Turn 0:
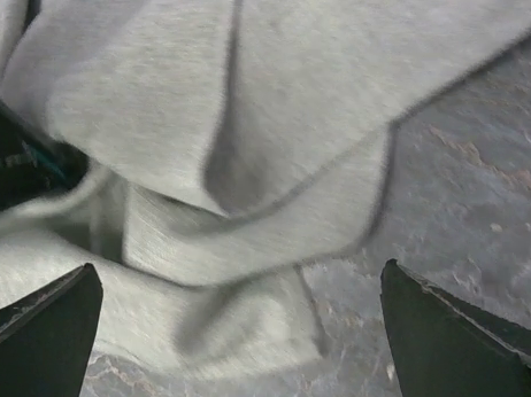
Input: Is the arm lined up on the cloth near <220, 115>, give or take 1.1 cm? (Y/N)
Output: N
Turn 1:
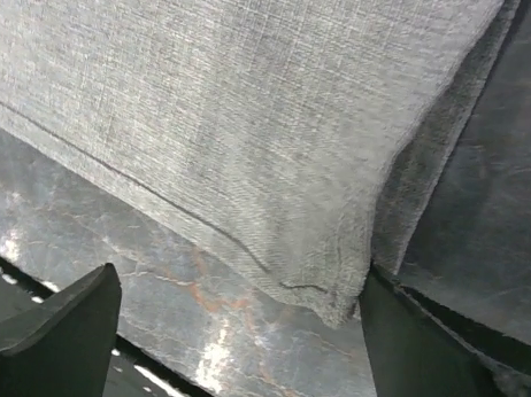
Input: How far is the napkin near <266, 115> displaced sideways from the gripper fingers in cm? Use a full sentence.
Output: The horizontal offset in the image from the tool tip to the napkin near <266, 115> is 0.8 cm to the right.
